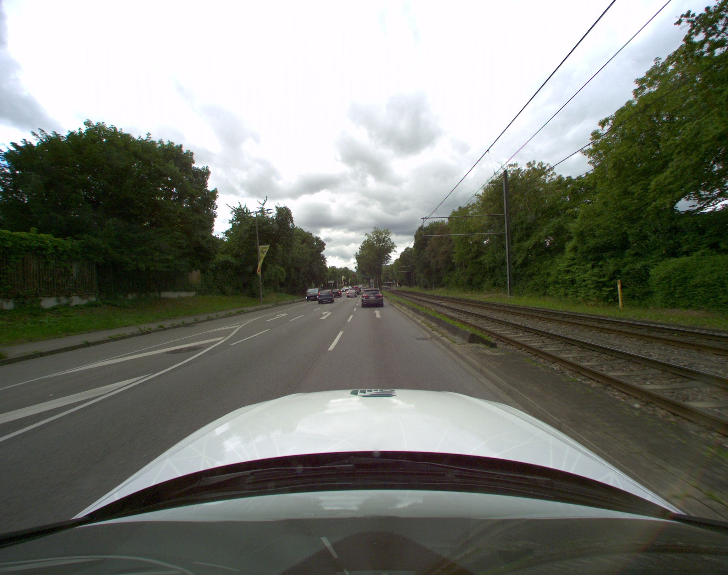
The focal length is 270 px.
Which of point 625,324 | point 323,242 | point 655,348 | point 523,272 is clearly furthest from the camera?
point 323,242

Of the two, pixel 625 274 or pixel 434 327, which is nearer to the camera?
pixel 434 327

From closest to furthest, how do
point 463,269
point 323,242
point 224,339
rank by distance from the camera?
point 224,339
point 463,269
point 323,242

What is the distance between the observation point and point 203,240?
2054cm

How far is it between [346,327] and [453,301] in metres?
17.6

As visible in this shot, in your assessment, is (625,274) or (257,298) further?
(257,298)

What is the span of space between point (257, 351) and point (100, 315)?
42.7 feet

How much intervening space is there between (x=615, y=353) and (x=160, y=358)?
10472 millimetres

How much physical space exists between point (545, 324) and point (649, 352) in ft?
14.1

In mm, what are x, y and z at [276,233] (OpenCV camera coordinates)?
(-11963, -6723, 35118)

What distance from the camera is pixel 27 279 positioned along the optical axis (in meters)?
12.0

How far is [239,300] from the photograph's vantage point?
30282 mm

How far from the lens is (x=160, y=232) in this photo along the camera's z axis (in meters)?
17.7

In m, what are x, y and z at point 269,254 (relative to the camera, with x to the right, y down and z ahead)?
(-12.08, -3.71, 32.96)

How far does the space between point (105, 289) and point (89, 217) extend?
173 inches

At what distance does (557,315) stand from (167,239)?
2242 cm

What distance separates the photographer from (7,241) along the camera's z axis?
1123 cm

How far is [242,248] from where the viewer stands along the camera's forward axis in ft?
110

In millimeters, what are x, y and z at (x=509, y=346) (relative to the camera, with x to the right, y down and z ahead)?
(3775, 1596, 7324)

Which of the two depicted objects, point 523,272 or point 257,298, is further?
point 257,298

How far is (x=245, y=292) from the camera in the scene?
33166 millimetres

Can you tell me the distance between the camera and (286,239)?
33.8 m

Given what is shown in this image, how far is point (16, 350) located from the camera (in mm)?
7818
